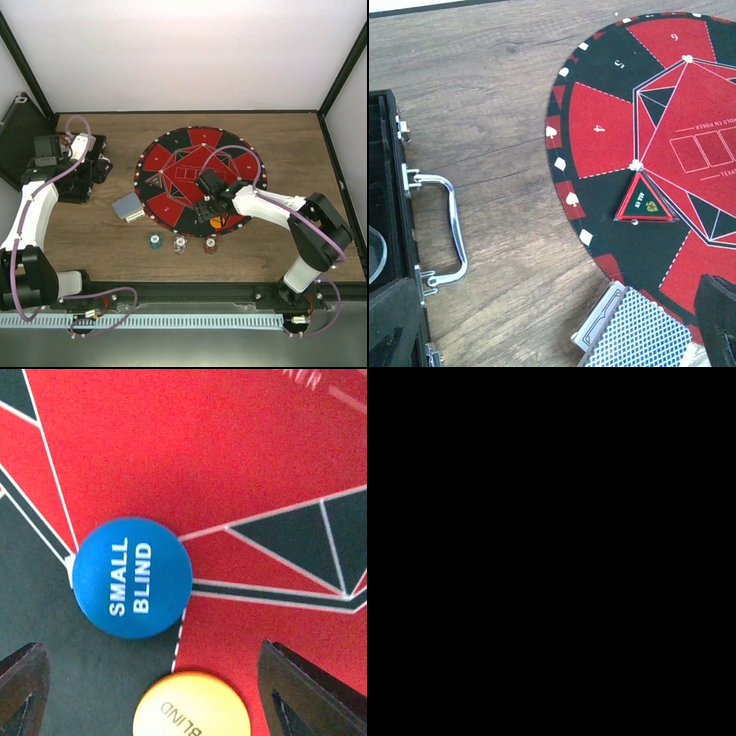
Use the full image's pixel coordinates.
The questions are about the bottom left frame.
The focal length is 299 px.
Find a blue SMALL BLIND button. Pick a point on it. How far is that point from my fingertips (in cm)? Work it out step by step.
Where the fingertips would meet: pixel (153, 660), depth ≈ 9.5 cm
Blue SMALL BLIND button: pixel (132, 577), depth ≈ 11.9 cm
Ahead = object depth − fingertip depth = 11.9 − 9.5 = 2.4 cm
Right of the fingertips ≈ -0.8 cm
Down from the fingertips ≈ -2.4 cm
Straight-line distance = √(ahead² + right² + down²) = √(2.4² + (-0.8)² + (-2.4)²) = 3.5 cm
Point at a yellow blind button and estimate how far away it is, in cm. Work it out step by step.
Location: (192, 705)
Edges: (138, 703), (244, 703)
Span in the image = 244 − 138 = 106 px
True span ≈ 4.4 cm
Distance = focal length × true span ÷ span in the image = 299 × 4.4 ÷ 106 = 12.4 cm
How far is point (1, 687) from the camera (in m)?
0.07
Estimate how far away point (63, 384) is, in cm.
11.9
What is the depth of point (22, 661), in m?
0.08
